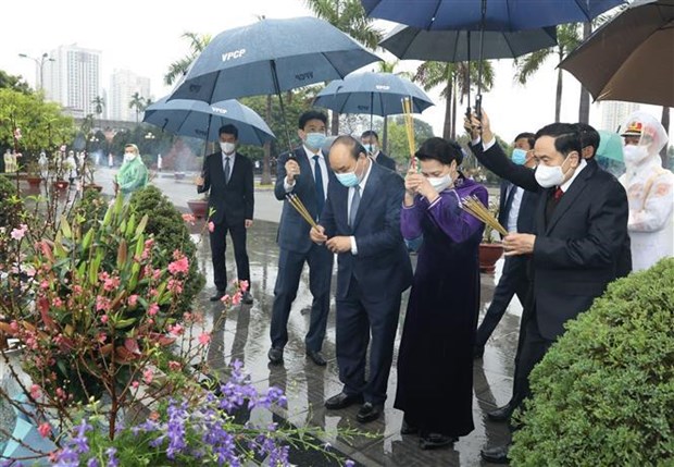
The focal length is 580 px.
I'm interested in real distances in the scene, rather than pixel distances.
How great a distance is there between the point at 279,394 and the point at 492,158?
228 centimetres

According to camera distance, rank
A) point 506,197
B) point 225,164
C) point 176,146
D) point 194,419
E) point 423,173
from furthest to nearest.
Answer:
point 176,146, point 225,164, point 506,197, point 423,173, point 194,419

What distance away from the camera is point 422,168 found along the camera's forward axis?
316 cm

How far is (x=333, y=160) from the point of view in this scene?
140 inches

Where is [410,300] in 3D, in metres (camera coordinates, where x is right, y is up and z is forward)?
(0.42, -0.39, 3.33)

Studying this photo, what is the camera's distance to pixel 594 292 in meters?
2.88

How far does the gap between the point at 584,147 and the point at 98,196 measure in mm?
2611

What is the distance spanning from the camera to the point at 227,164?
6.43 meters

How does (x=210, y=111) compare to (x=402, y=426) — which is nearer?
(x=402, y=426)

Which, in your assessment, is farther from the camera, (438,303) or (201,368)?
(438,303)

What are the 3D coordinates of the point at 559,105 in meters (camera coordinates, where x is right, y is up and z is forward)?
(10.79, 6.23, 28.22)

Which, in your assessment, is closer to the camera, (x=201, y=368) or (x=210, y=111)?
(x=201, y=368)

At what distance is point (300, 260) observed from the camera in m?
4.71

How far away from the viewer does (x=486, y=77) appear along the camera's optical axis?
90.3 ft

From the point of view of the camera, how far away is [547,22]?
343 centimetres

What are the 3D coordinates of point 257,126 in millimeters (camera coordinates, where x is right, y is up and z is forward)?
(-949, 1266, 6906)

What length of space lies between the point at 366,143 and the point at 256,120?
1.77 meters

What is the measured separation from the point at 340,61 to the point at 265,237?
7297mm

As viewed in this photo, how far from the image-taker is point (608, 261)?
275cm

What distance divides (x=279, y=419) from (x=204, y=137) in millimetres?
4883

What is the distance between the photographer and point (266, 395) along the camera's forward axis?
1733 mm

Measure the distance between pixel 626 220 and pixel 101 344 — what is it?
2403mm

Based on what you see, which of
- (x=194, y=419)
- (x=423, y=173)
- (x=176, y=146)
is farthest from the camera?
(x=176, y=146)
